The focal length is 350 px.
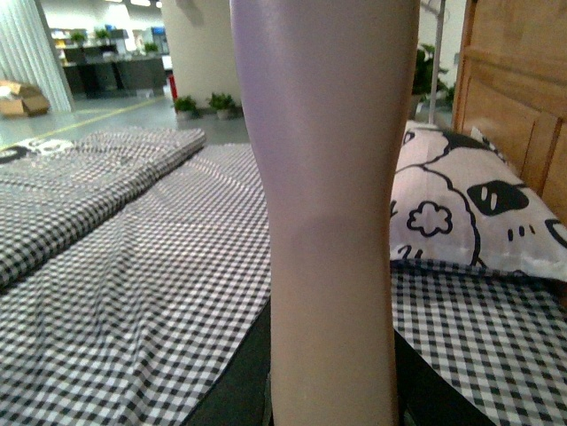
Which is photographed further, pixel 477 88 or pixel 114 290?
pixel 477 88

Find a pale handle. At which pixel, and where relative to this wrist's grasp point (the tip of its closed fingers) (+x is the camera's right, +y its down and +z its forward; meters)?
(332, 221), offset (0.001, -0.022, -0.034)

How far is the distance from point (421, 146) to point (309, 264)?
0.737 metres

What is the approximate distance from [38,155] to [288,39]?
171.3cm

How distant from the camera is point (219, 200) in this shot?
1.082 metres

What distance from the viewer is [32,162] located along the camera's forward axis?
128.4cm

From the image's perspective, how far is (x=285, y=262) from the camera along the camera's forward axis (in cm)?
7.0

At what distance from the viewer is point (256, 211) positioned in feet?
3.257

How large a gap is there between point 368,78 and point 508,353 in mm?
64

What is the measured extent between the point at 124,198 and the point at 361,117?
1145 millimetres

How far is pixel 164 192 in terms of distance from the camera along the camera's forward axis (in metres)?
1.177

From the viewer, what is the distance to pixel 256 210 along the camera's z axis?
39.32 inches

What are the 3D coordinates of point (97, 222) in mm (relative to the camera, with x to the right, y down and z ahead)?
(-518, 15, 975)

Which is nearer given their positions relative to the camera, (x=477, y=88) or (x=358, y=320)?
(x=358, y=320)

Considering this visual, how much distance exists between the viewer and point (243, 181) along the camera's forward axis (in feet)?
3.984

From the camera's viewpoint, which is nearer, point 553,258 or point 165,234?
point 553,258

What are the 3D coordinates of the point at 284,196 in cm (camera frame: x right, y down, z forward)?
(0.0, -0.4, 7.1)

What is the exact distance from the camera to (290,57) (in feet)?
0.221
